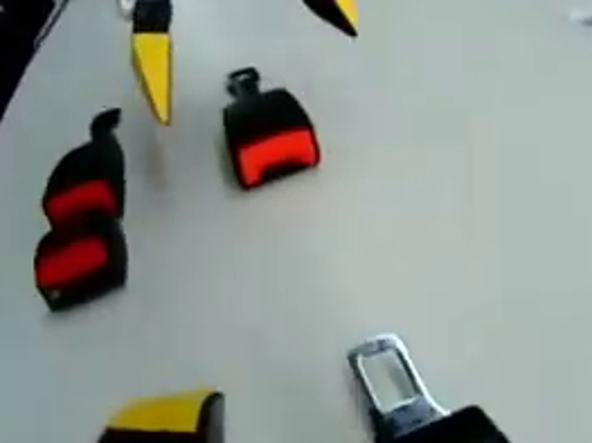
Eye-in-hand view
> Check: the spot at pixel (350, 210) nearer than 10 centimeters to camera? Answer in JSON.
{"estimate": false}
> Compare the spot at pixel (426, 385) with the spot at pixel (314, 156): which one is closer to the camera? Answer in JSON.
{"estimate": "spot at pixel (426, 385)"}
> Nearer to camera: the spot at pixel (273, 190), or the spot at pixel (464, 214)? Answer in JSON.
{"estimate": "spot at pixel (464, 214)"}
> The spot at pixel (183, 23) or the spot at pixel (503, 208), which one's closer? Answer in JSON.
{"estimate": "spot at pixel (503, 208)"}
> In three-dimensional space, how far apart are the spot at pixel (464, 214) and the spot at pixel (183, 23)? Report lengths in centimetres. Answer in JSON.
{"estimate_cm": 44.7}
